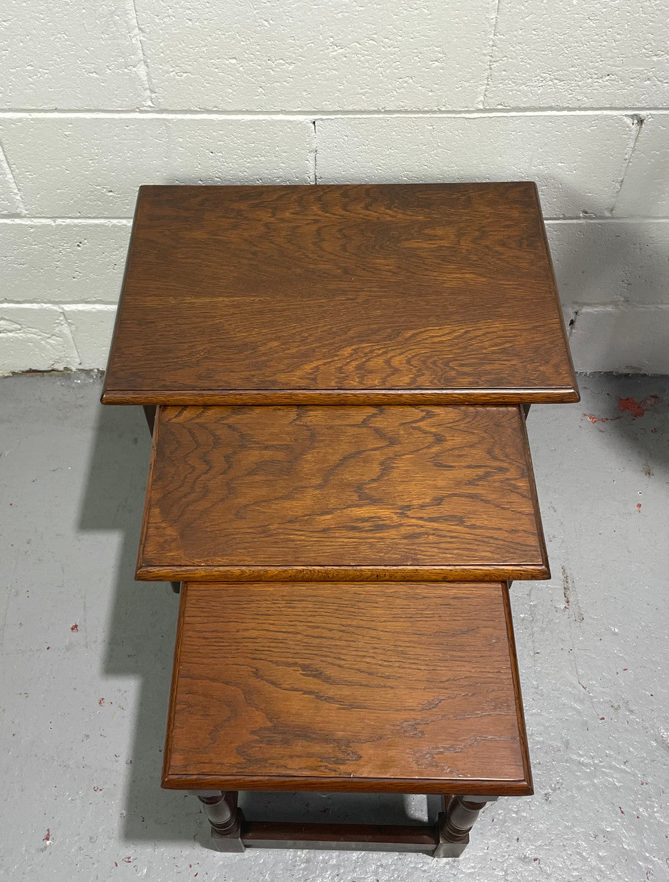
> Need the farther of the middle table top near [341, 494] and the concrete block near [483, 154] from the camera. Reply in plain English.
For the middle table top near [341, 494] versus the concrete block near [483, 154], the deeper object is the concrete block.
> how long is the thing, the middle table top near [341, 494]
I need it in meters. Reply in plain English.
Along its longest axis, the middle table top near [341, 494] measures 0.46m.
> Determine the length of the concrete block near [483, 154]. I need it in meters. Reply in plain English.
Judging from the image, the concrete block near [483, 154] is about 0.43m long.
